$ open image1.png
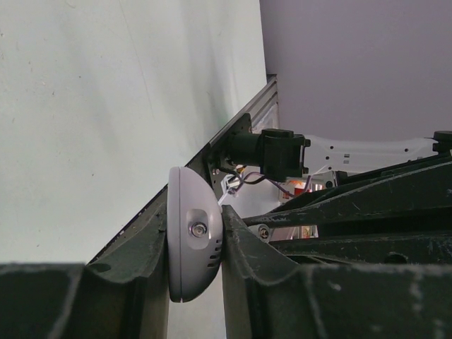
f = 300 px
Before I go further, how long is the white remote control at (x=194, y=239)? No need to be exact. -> 4 cm.
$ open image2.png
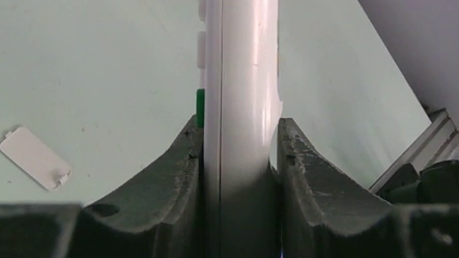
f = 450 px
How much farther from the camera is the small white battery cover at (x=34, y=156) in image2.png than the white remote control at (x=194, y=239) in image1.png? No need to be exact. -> 28 cm.
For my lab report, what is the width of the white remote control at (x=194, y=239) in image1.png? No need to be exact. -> 2 cm.
